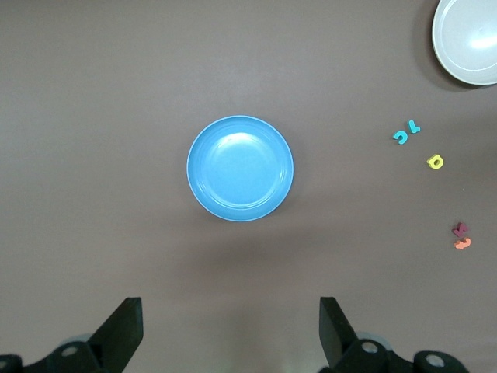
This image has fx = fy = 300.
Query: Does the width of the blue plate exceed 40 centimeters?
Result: No
